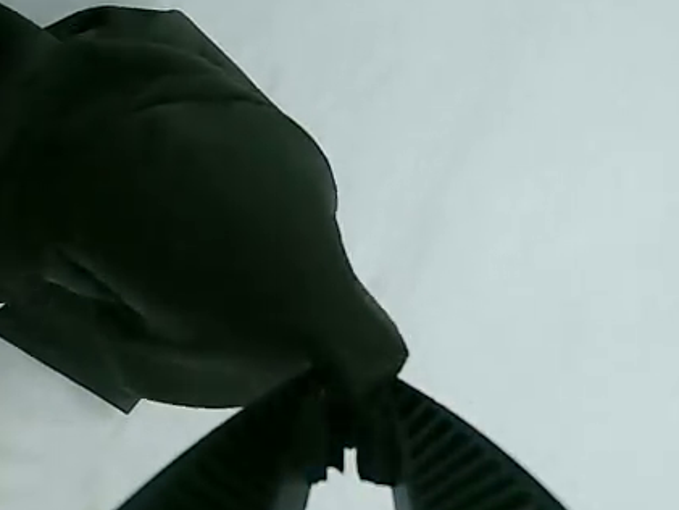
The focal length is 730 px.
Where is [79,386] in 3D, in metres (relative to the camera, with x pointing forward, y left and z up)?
(0.288, 0.100, -0.051)

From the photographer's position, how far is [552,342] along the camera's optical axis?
0.347m

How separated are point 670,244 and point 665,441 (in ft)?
0.337

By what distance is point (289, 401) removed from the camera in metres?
0.125

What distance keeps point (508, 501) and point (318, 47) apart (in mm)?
269

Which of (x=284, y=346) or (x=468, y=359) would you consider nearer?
(x=284, y=346)

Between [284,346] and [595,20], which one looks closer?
[284,346]

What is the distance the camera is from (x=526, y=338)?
0.343 meters

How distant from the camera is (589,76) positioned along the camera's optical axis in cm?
37.2

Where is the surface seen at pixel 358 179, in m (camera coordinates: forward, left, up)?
(0.330, -0.009, 0.034)

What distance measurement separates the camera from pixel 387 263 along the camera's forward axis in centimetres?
32.8

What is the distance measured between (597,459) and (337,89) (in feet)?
0.712

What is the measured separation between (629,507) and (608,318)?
0.095 m

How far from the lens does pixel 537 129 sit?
14.16 inches

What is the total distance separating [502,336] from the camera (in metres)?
0.340

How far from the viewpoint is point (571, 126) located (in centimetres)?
36.5
